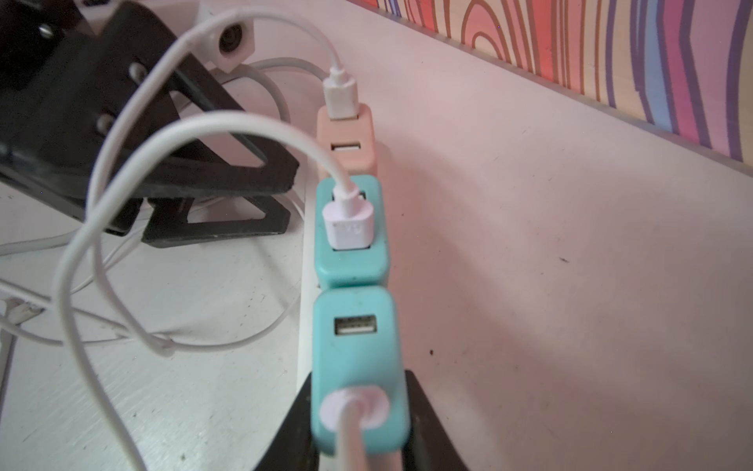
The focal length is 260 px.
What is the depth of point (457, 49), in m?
0.263
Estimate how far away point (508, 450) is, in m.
0.115
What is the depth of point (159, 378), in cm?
14.5
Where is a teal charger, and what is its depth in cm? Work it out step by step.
Pixel: (357, 336)
Opposite edges: (312, 374), (402, 367)
Size in pixels = sqrt((402 - 312)^2 + (374 - 367)^2) = 90 px
Real size ≈ 2.4 cm
Depth = focal length * real size / size in pixels = 260 * 2.4 / 90 = 6.9 cm
